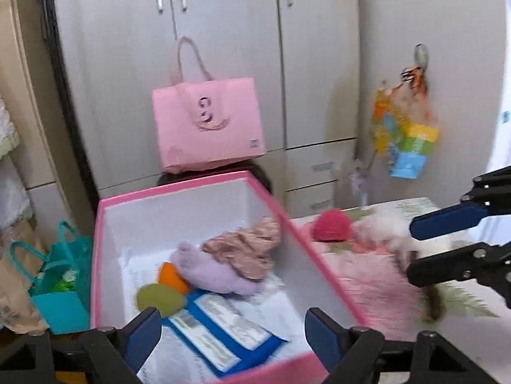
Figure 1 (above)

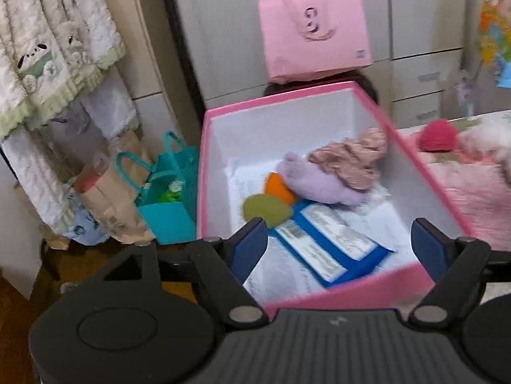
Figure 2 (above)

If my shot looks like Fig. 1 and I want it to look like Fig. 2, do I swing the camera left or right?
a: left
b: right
a
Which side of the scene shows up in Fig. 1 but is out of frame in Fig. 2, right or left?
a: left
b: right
b
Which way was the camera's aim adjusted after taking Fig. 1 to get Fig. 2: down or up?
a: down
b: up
a
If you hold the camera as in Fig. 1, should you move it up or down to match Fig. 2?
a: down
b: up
a
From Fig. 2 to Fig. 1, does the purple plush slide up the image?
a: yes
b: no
b
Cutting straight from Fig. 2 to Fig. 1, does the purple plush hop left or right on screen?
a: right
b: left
b
